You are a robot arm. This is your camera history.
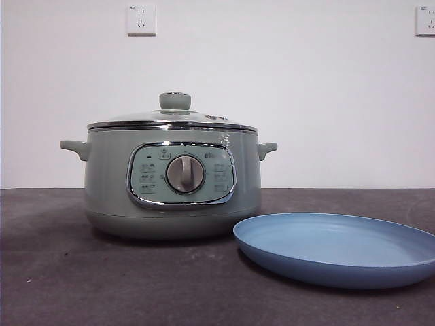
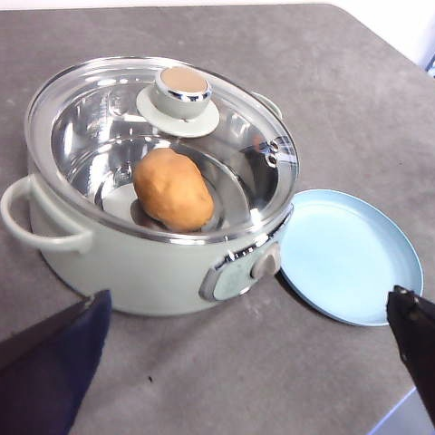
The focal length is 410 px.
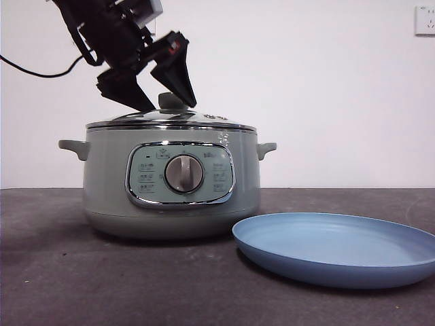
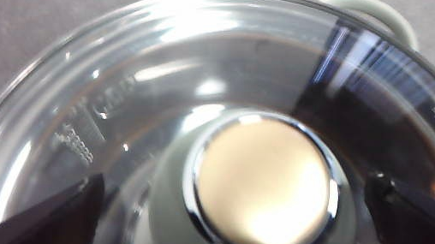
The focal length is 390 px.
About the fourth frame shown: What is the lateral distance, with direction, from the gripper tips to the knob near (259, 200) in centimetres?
right by 0.7 cm

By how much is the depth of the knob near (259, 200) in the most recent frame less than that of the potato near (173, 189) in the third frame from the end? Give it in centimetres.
27.7 cm

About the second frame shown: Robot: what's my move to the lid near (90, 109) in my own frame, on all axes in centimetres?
left by 15.6 cm; up by 3.1 cm; forward by 29.6 cm

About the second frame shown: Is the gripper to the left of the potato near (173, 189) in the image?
no

